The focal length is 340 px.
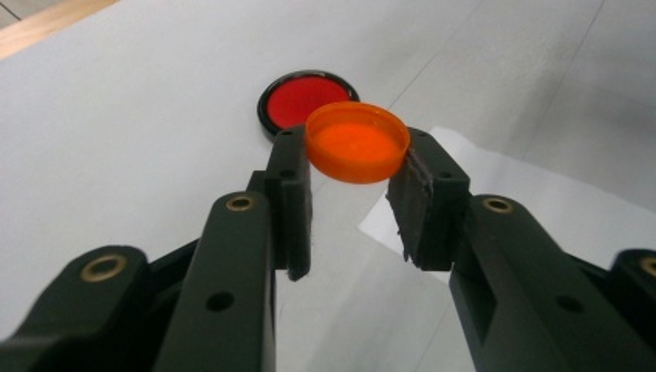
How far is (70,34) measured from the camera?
0.302 m

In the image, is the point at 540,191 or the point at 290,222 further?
the point at 540,191

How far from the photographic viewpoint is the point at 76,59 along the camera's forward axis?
0.920 feet

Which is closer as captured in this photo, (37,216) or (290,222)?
(290,222)

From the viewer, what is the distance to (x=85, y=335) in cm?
4.5

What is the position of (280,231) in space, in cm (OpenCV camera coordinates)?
(-1.2, 1.1, 8.2)

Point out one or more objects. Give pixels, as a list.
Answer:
- orange cap (356, 141)

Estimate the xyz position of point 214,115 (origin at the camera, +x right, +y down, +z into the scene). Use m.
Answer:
(-0.081, -0.050, 0.239)

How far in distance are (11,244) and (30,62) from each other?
0.181 metres

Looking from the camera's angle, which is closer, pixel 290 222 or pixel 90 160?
pixel 290 222

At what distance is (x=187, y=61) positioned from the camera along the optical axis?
0.904 ft

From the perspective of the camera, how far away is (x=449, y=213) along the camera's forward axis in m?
0.081

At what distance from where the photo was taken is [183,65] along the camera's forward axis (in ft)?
0.893

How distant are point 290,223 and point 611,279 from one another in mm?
67

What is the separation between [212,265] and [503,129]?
0.733 feet

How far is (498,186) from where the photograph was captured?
7.86 inches

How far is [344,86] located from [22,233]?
212 millimetres

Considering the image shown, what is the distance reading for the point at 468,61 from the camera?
26.8cm
